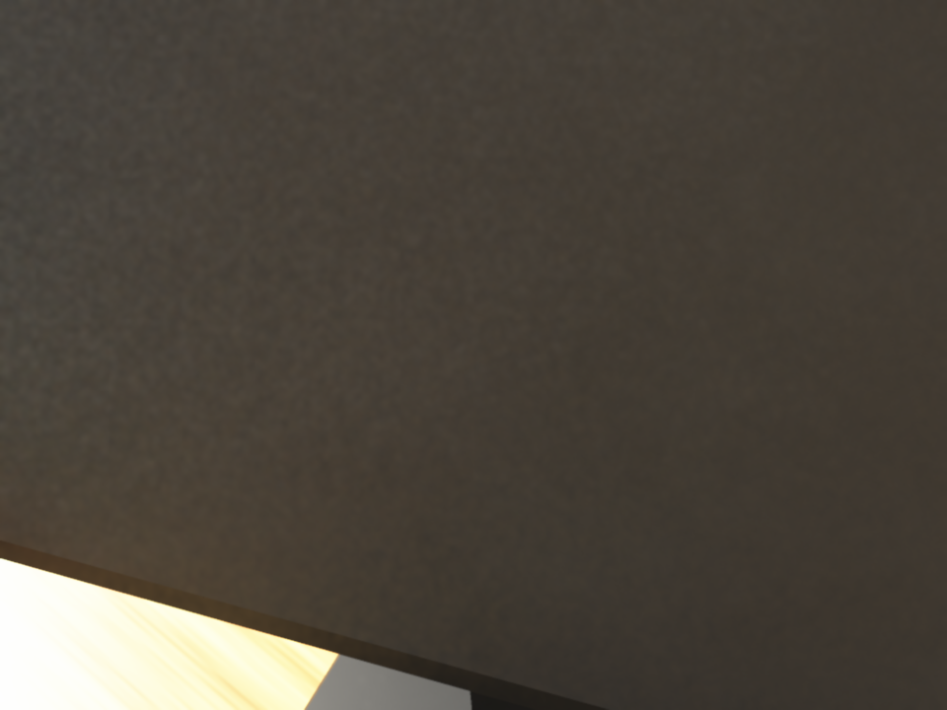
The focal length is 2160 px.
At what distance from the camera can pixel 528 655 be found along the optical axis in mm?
697

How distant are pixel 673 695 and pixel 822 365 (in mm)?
154

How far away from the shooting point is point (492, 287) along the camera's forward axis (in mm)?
603

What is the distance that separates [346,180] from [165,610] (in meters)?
0.329

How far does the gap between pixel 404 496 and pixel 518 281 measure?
4.13 inches

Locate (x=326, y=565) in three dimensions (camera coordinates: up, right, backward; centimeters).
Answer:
(-6.9, -4.9, -71.0)

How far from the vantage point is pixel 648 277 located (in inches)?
22.74

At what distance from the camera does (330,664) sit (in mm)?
849

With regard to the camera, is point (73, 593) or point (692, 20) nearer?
point (692, 20)

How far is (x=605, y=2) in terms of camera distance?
0.528m

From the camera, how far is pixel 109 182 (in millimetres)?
639

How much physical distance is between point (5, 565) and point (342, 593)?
242mm

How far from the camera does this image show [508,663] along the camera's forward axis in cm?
70.4

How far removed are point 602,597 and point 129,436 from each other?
16.6 centimetres

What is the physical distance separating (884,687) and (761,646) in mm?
38

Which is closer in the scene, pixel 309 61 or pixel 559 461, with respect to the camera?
pixel 309 61

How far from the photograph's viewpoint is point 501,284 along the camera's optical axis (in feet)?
1.971

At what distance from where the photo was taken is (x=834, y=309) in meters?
0.559

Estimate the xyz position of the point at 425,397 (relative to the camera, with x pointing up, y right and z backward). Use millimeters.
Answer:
(-13, -14, -641)

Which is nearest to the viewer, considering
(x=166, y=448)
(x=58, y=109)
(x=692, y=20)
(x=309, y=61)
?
(x=692, y=20)

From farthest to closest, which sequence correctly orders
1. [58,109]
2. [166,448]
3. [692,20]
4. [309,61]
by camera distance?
1. [166,448]
2. [58,109]
3. [309,61]
4. [692,20]

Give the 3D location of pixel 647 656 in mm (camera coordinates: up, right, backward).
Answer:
(-94, 54, -674)

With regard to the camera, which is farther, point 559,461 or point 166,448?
point 166,448
